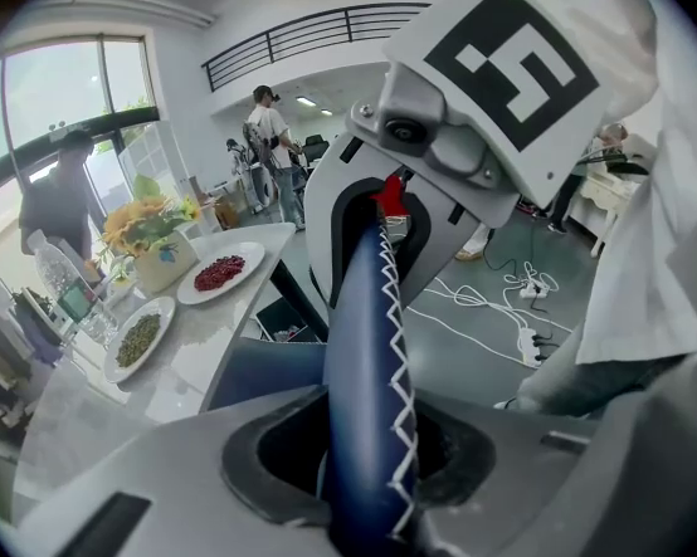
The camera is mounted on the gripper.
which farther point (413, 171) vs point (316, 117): point (316, 117)
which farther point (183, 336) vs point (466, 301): point (466, 301)
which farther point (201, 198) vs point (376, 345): point (201, 198)
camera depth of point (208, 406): 4.8 inches
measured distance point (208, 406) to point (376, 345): 6.4 inches
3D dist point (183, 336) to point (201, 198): 156.6 inches
